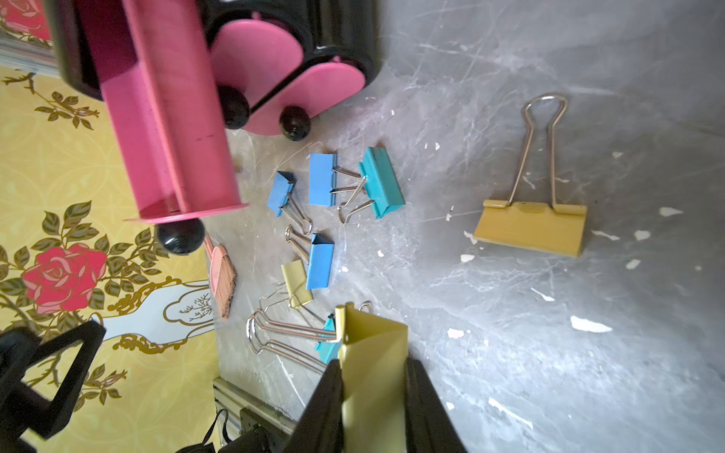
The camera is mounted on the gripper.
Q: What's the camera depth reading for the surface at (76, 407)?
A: about 19 in
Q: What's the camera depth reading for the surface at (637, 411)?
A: about 5 in
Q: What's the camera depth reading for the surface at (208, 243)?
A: about 23 in
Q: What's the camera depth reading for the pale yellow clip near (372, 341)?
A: about 4 in
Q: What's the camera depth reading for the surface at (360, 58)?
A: about 8 in
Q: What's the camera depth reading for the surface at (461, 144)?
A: about 7 in
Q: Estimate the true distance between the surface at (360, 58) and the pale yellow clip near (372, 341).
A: about 7 in
